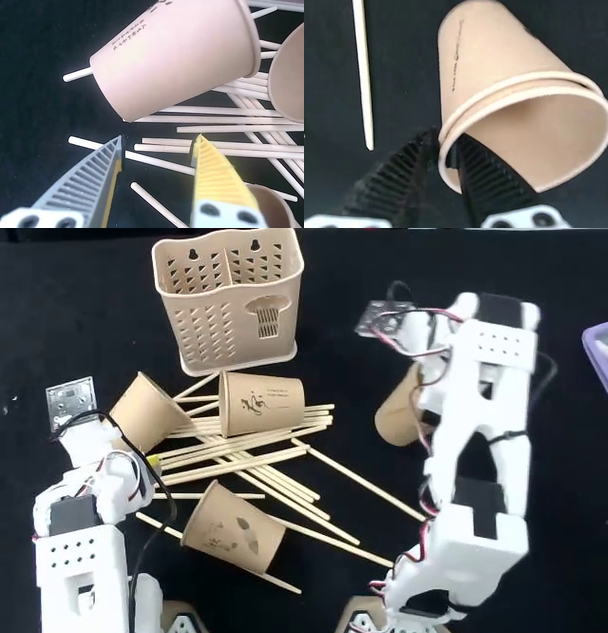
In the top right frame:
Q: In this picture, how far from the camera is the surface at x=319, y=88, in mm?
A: Around 205 mm.
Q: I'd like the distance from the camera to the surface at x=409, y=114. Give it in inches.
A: 8.5 in.
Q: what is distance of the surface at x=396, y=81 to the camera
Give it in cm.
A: Roughly 20.0 cm from the viewpoint.
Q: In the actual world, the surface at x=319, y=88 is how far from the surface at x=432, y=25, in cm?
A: It comes to 10.1 cm.
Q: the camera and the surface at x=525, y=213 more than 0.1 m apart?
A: no
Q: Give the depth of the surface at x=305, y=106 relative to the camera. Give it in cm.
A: Roughly 21.5 cm from the viewpoint.
